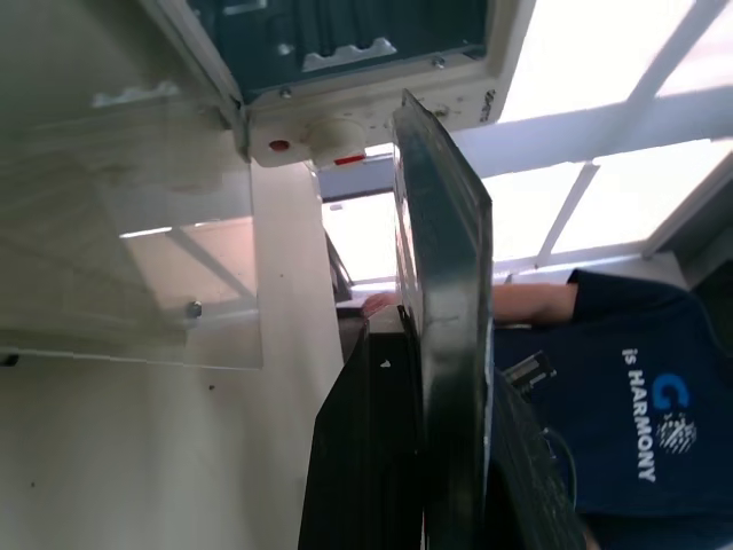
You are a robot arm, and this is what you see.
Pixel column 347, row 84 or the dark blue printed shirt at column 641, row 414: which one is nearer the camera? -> Pixel column 347, row 84
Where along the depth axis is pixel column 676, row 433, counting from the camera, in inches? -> 28.9 inches
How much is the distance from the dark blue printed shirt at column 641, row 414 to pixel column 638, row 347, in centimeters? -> 11.2 centimeters
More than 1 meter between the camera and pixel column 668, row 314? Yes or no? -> No
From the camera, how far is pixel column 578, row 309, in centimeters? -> 81.8 centimeters
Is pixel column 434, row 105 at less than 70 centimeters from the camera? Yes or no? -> Yes
